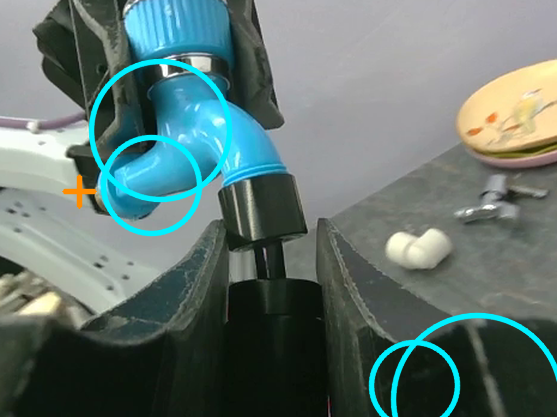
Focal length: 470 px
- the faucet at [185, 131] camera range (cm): 14.4
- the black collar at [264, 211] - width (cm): 2.1
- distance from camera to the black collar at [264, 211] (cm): 12.0
